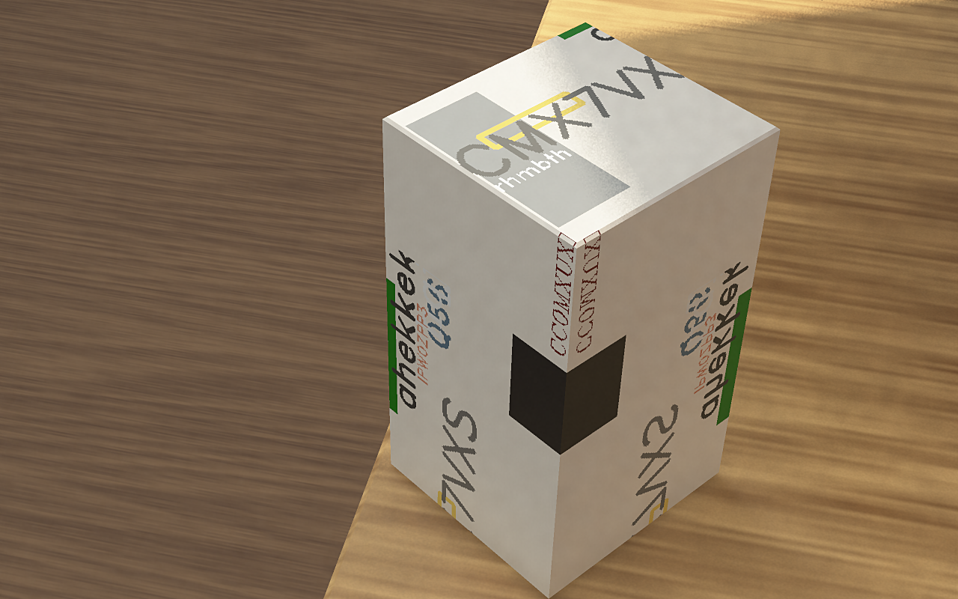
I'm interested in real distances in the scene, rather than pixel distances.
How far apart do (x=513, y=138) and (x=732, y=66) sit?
0.285 meters

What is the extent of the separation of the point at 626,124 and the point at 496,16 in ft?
5.857

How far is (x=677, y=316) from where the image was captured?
0.388 metres

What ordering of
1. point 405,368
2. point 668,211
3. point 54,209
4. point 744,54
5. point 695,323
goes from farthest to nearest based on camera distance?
1. point 54,209
2. point 744,54
3. point 405,368
4. point 695,323
5. point 668,211

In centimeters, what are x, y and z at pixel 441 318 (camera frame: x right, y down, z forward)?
(-1.0, 0.5, 39.6)

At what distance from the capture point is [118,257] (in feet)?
5.596

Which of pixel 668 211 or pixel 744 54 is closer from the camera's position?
pixel 668 211

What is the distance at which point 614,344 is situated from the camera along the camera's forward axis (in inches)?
14.65

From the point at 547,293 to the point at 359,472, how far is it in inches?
44.56

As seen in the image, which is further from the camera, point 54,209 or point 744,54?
point 54,209

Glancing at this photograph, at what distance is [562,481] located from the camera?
389 mm

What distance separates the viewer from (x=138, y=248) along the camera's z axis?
171.8cm

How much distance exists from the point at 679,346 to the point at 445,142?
0.084m

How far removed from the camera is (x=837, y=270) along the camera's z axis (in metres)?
0.531

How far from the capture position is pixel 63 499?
143.2cm

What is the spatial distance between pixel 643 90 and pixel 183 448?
1164 millimetres

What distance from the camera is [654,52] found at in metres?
0.638

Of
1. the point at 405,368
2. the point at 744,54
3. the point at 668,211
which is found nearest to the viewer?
the point at 668,211

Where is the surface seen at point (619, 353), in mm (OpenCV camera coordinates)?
(35, 13, 376)

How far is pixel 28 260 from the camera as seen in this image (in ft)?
5.569

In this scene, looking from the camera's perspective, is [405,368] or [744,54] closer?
[405,368]

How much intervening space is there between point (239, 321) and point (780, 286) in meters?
1.161

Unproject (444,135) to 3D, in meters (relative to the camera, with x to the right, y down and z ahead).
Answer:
(-0.008, -0.040, 0.369)
